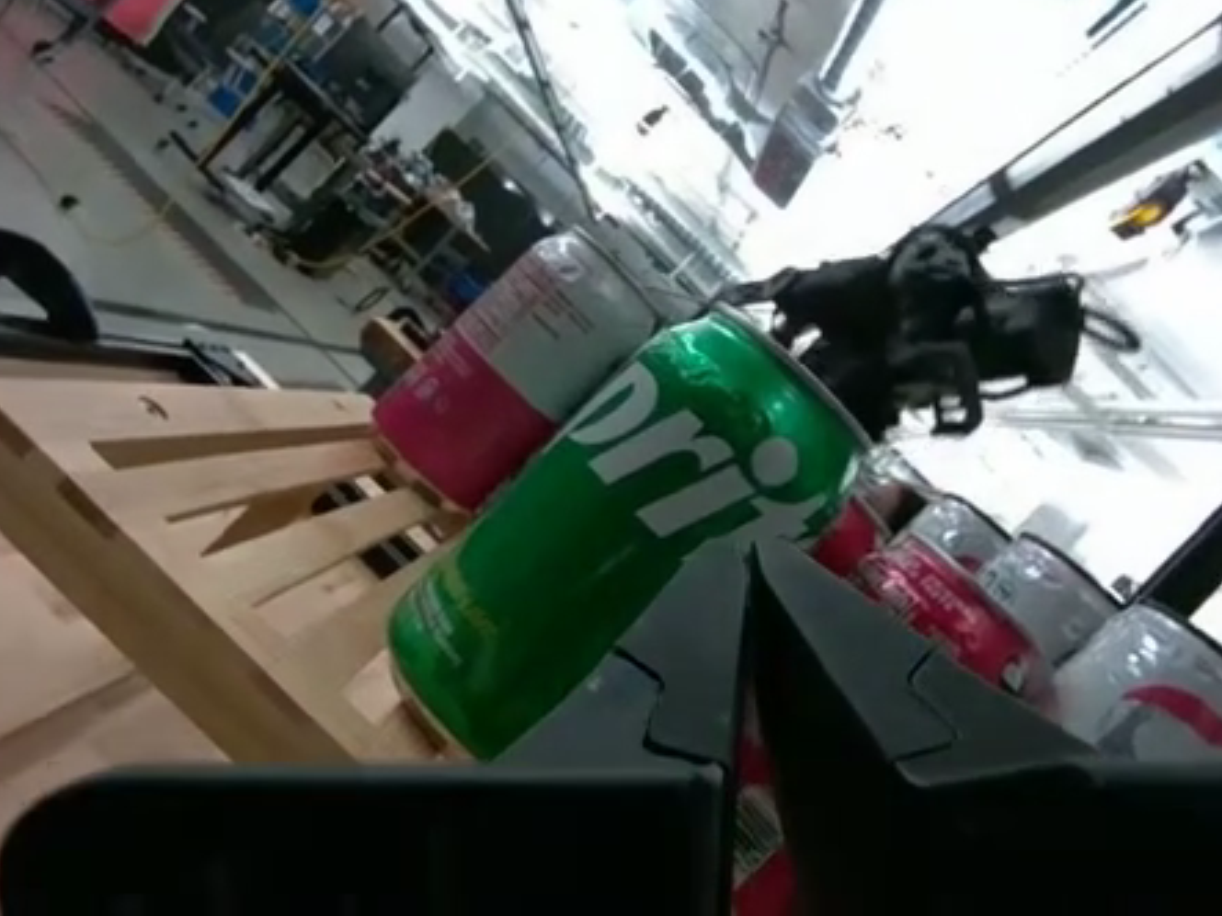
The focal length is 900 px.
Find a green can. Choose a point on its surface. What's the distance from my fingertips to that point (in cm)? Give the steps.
Where the fingertips would meet: at (753, 583), depth ≈ 11.0 cm
Green can: at (710, 448), depth ≈ 20.1 cm
Ahead = object depth − fingertip depth = 20.1 − 11.0 = 9.1 cm
Right of the fingertips ≈ -0.1 cm
Down from the fingertips ≈ -1.4 cm
Distance = √(ahead² + right² + down²) = √(9.1² + (-0.1)² + (-1.4)²) = 9.2 cm
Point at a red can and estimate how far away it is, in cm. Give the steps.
Location: (558, 324)
Edge pixels: (413, 469), (614, 268)
Size in pixels = √((614 − 413)² + (469 − 268)²) = 284 px
True size ≈ 11.7 cm
Distance from the camera = focal length × true size ÷ size in pixels = 900 × 11.7 ÷ 284 = 37.1 cm
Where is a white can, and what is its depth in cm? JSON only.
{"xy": [1165, 699], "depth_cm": 24.9}
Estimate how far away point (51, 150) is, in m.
3.893
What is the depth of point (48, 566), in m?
0.183
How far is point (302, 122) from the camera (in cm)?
559.1
